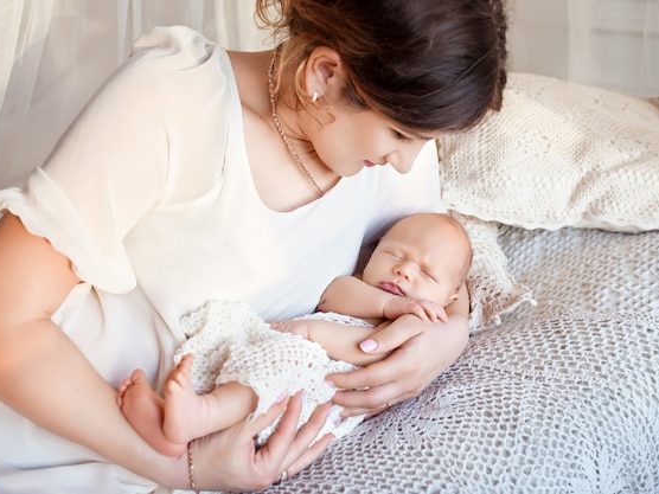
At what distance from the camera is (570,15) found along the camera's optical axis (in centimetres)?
232

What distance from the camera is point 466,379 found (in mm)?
1532

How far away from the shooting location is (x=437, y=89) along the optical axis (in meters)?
1.24

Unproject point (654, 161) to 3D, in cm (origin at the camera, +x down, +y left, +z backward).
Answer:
(-18, -69, -194)

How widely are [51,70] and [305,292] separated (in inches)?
28.2

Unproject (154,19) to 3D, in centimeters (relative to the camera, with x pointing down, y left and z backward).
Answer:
(-50, 39, -204)

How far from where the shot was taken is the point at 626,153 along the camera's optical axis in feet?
6.44

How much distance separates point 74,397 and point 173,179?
1.06 ft

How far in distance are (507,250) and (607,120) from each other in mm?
389

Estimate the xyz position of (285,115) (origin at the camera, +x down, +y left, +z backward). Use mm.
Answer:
(-207, 70, -1448)

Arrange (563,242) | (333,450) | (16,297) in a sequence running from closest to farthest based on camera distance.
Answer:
(16,297) < (333,450) < (563,242)

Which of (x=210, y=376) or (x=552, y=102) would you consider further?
(x=552, y=102)

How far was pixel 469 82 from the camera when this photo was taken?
4.14ft

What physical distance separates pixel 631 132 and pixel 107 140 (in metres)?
1.27

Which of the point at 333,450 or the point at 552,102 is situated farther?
the point at 552,102

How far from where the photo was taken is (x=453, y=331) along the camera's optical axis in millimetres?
1541

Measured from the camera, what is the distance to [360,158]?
1.40 meters

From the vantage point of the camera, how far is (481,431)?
139 cm

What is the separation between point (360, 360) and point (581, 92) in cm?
104

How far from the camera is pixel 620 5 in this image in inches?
97.9

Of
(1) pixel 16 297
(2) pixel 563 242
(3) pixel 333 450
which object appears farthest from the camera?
(2) pixel 563 242

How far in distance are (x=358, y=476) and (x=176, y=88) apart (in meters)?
0.60

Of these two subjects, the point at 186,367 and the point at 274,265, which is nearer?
the point at 186,367
